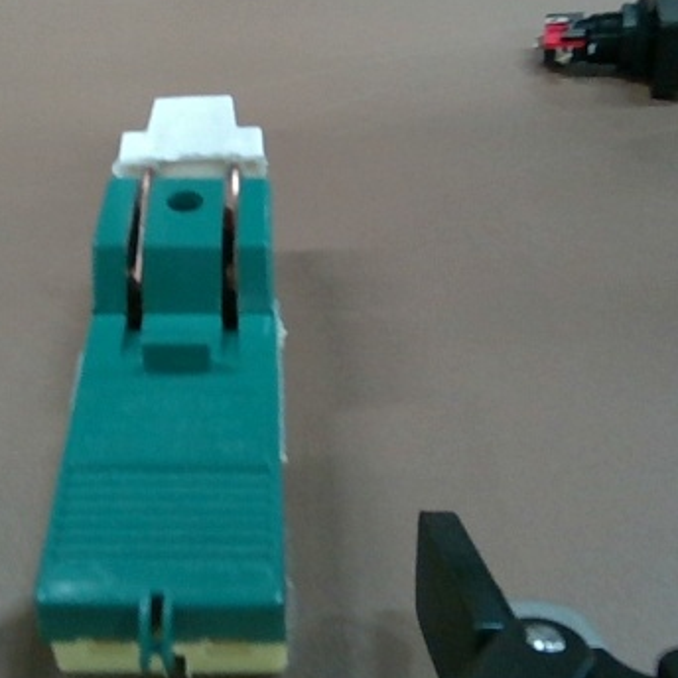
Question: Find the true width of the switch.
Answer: roughly 44 mm

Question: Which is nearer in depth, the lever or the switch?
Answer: The nearer one is the switch.

